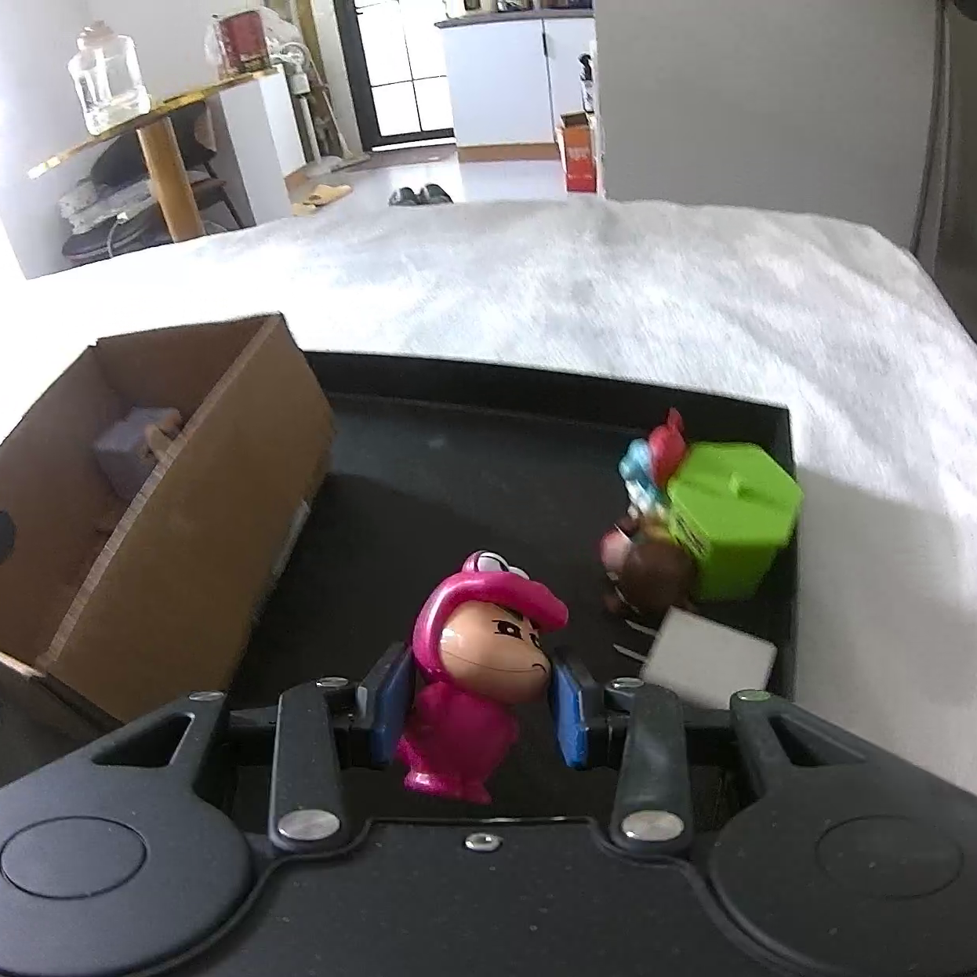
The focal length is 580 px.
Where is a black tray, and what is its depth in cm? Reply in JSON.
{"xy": [451, 458], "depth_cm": 31.4}
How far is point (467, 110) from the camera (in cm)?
227.0
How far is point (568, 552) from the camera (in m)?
0.26
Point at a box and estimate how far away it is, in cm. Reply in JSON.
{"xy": [115, 610], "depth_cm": 16.7}
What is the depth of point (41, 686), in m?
0.14
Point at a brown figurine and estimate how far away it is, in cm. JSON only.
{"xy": [651, 571], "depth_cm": 22.1}
